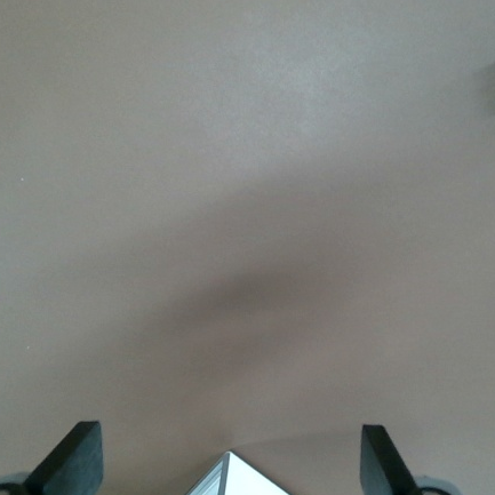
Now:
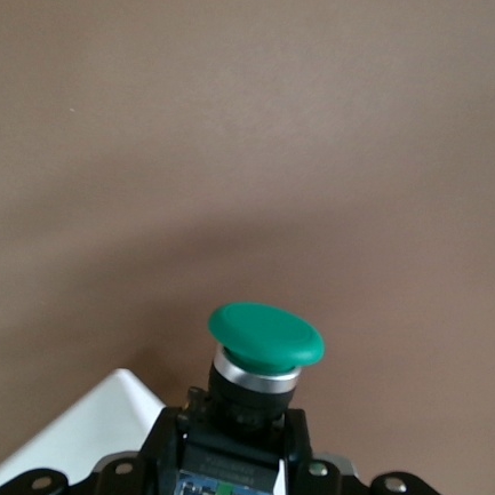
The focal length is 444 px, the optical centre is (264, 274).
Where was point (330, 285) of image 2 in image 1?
[280, 303]
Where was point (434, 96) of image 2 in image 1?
[351, 115]
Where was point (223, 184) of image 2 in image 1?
[165, 225]
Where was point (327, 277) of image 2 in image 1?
[275, 296]
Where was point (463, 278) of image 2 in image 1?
[408, 282]
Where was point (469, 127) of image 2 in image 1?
[391, 139]
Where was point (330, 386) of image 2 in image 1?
[296, 395]
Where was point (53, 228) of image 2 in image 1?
[25, 282]
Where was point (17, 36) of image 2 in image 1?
out of view
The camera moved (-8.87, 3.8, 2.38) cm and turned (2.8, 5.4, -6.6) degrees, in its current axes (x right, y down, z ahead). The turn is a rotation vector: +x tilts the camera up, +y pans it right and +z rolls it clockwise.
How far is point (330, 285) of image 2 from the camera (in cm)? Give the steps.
Same point in image 1: (280, 303)
Lens distortion: small
With the camera's turn undone = (280, 303) rotated by (-2.8, -5.4, 6.6) degrees = (233, 324)
Parallax in x = 233 − 330 = -97 px
Pixels from centre = 233 − 264 = -31 px
Depth = (focal length × move right − pixels from centre × move ahead) ÷ parallax = (444 × (-8.87) − (-31) × 2.38) ÷ (-97) = (-3938.28 − (-73.78)) ÷ (-97) = -3864.5 ÷ (-97) = 39.8 cm
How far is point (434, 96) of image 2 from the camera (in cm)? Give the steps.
Same point in image 1: (351, 115)
Lens distortion: small
With the camera's turn undone = (351, 115) rotated by (-2.8, -5.4, 6.6) degrees = (323, 150)
Parallax in x = 323 − 434 = -111 px
Pixels from centre = 323 − 264 = 59 px
Depth = (focal length × move right − pixels from centre × move ahead) ÷ parallax = (444 × (-8.87) − 59 × 2.38) ÷ (-111) = (-3938.28 − 140.42) ÷ (-111) = -4078.7 ÷ (-111) = 36.7 cm
